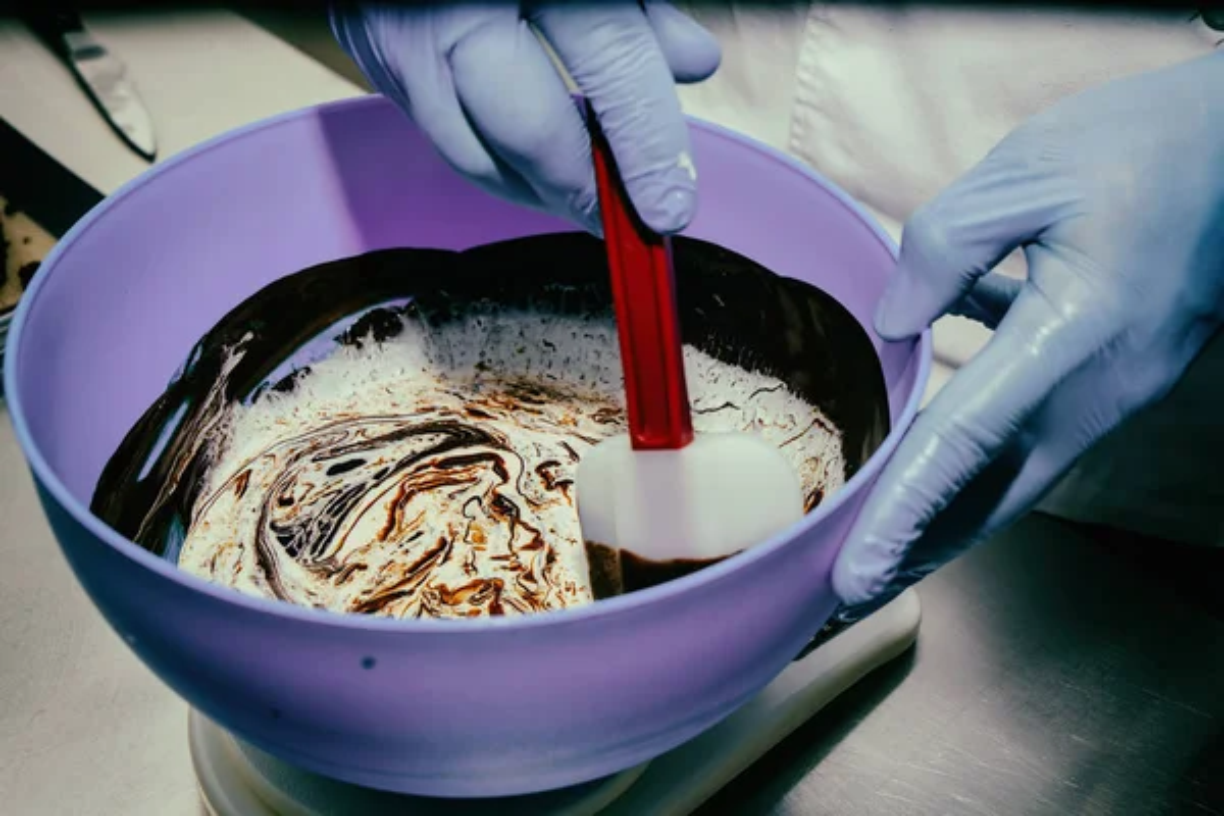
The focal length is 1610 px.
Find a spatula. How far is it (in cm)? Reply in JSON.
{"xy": [661, 453], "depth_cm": 48.7}
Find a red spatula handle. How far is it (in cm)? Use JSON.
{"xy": [643, 315], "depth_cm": 46.3}
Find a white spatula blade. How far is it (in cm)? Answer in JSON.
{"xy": [686, 496], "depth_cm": 47.5}
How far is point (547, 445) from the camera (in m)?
0.587
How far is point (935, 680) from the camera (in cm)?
53.1
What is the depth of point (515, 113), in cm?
45.6
